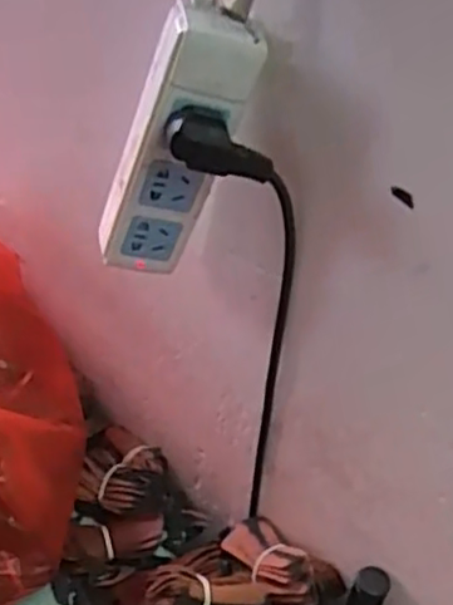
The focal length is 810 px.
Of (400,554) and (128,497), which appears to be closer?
(400,554)

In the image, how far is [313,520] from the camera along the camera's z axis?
598mm

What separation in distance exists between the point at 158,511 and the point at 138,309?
0.162m

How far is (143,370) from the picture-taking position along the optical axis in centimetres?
67.7

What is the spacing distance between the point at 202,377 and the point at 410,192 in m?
0.254

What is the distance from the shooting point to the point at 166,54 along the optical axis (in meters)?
0.450

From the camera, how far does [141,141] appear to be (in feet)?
1.584

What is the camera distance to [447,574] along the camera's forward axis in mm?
510

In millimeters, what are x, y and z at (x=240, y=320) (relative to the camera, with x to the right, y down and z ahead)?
(10, 14, 576)

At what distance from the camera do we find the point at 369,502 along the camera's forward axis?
1.808 ft

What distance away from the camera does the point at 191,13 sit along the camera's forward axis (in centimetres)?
44.9

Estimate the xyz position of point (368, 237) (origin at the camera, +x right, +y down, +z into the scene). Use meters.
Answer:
(0.079, -0.035, 0.459)

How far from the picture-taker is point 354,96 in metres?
0.446

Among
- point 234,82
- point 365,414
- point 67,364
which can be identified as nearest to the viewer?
point 234,82

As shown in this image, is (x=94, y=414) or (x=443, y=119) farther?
(x=94, y=414)

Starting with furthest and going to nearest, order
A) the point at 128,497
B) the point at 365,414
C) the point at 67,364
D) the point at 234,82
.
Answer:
the point at 67,364 > the point at 128,497 > the point at 365,414 > the point at 234,82

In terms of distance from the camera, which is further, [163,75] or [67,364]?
[67,364]

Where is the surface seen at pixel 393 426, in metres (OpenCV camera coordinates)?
(0.107, 0.080, 0.514)

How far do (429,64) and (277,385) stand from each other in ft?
0.808

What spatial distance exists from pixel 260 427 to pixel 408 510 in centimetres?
12.8

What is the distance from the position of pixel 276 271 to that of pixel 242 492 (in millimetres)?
203

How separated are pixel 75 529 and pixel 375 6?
1.435 ft

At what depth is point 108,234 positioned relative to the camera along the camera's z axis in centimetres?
53.4
